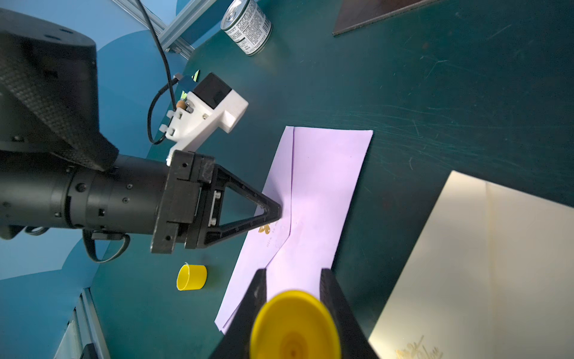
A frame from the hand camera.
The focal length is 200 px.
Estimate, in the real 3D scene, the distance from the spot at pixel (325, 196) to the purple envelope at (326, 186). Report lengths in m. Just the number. 0.009
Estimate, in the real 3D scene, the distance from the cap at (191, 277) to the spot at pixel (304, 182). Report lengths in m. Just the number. 0.177
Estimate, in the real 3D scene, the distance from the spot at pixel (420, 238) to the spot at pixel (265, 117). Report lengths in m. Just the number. 0.233
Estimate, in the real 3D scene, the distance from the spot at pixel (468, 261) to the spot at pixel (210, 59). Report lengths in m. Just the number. 0.616
